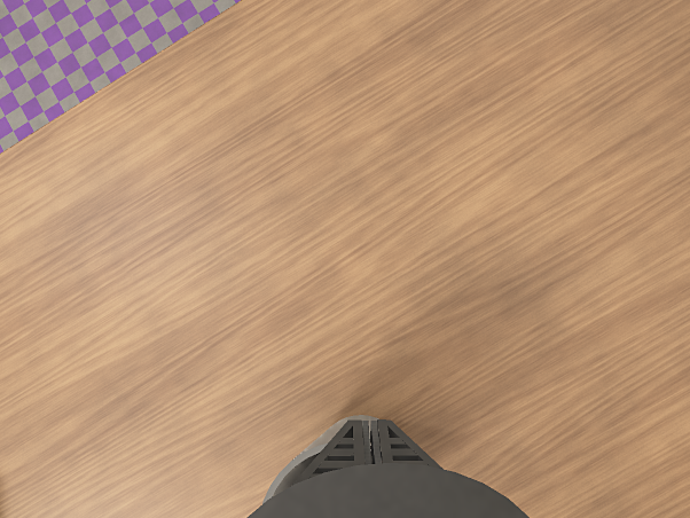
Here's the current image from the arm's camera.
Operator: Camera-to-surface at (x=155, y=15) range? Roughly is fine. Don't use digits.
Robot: one hundred seventeen centimetres
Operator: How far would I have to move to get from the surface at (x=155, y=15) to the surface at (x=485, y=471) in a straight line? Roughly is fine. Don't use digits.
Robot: one hundred twenty-five centimetres
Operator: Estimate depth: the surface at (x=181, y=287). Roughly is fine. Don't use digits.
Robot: thirty-three centimetres
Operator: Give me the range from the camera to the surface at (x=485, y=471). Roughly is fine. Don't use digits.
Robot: thirty centimetres
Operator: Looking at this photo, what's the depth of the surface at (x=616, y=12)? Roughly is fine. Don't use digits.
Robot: thirty-one centimetres
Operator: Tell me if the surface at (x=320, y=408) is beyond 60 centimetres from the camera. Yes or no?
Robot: no
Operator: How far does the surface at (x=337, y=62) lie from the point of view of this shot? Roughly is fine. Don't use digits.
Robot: thirty-three centimetres
